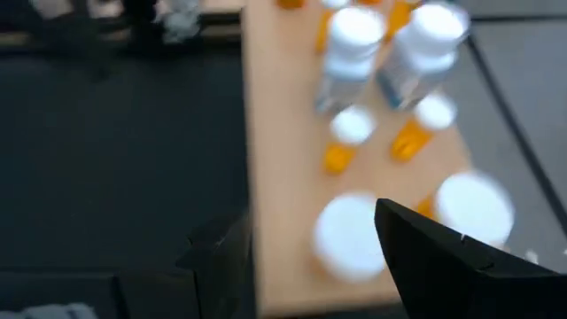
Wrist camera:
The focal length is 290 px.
With respect to the gripper tips, the lateral displacement of the white cap near 473,203 is 10.2 centimeters to the right.
Distance from the fingertips to the bottle near 357,22: 16.3 centimeters.
In the gripper's forward direction, the gap from the tips to the white cap near 473,203 measures 5.4 centimeters.
